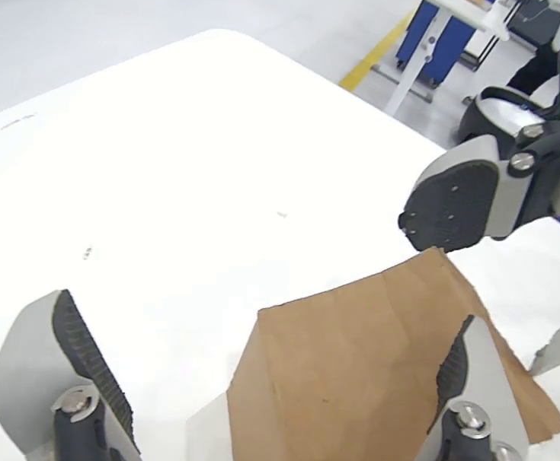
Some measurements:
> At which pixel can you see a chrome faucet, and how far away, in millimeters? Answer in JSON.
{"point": null, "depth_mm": null}
> How far away does the carton at (x=351, y=391) sit from the point where this was shot? Report lengths in millimeters. Answer in JSON.
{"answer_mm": 122}
> Give an estimate of the distance between the point at (x=104, y=284) and the point at (x=35, y=275). Report lengths in millimeters. Answer in JSON.
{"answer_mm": 40}
